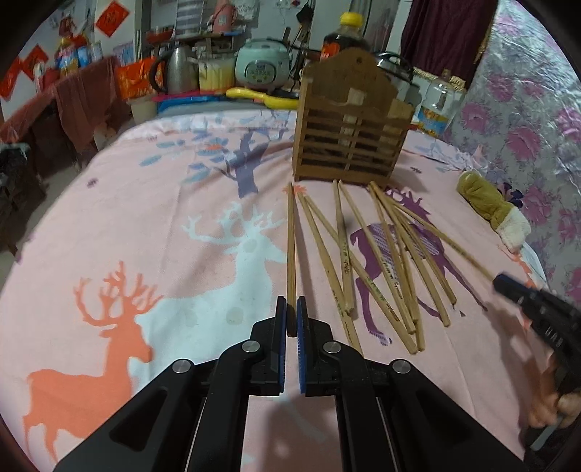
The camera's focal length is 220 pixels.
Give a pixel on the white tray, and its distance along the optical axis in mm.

no white tray in this image

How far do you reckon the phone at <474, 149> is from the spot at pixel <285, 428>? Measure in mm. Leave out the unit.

not in view

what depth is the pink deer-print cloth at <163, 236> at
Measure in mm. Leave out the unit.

195

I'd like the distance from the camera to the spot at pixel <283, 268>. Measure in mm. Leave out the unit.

192

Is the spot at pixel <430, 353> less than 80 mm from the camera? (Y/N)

N

